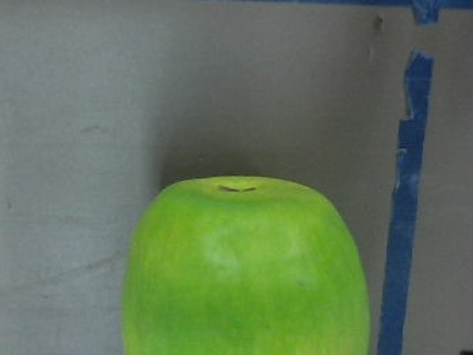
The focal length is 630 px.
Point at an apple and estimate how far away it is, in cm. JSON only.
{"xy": [245, 309], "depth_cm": 17.6}
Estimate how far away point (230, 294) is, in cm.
17.6
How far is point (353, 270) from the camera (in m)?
0.191
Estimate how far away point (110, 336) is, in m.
0.247
